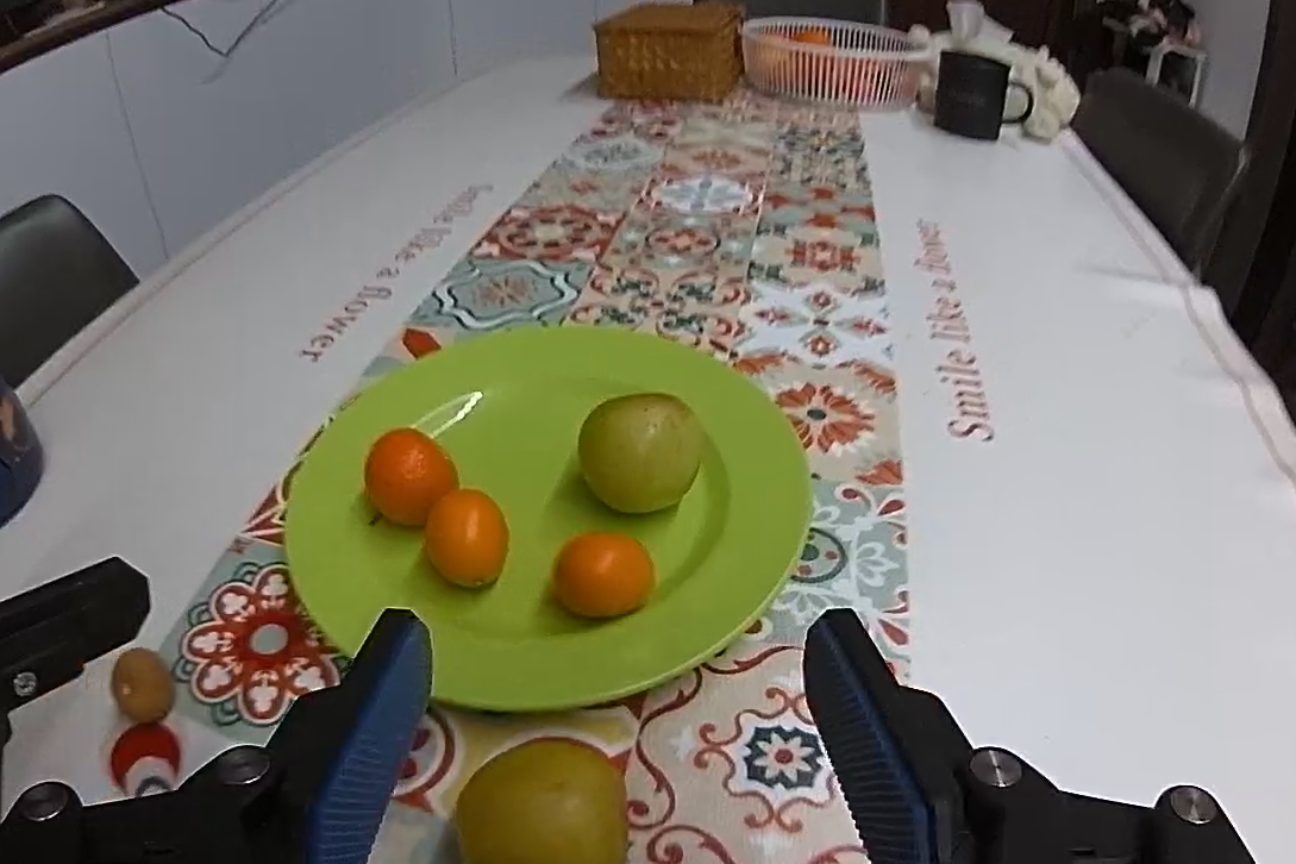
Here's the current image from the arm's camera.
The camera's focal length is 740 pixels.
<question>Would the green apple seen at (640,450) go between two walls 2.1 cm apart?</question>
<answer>No</answer>
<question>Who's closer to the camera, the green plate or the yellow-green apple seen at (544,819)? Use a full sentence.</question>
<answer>When the green plate and the yellow-green apple seen at (544,819) are compared by distance to the camera, the closer is the yellow-green apple.</answer>
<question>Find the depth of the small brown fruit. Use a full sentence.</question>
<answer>Measured from the camera, the small brown fruit is 21.9 cm away.</answer>
